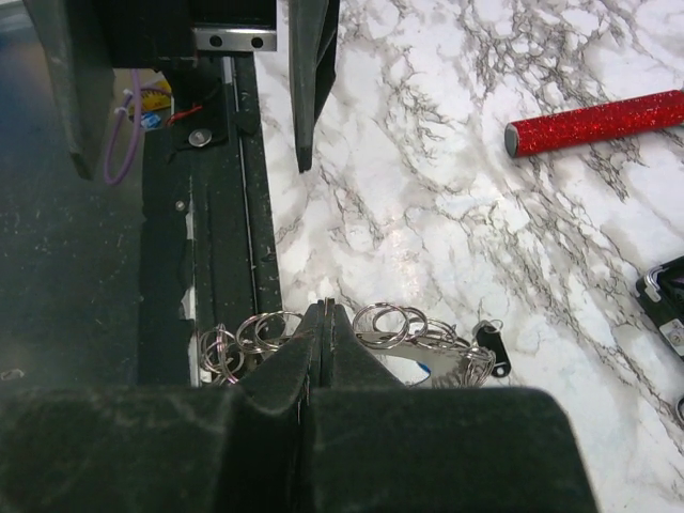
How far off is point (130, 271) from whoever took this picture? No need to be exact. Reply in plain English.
Point (130, 271) sits about 467 mm away.

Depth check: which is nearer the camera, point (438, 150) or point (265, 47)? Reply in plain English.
Should be point (265, 47).

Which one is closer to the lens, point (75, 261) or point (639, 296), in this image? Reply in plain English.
Going with point (639, 296).

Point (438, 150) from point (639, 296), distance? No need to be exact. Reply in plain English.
That's roughly 257 mm.

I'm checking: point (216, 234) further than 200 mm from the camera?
yes

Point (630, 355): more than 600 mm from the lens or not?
no

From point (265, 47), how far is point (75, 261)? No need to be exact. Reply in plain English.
My estimate is 399 mm.

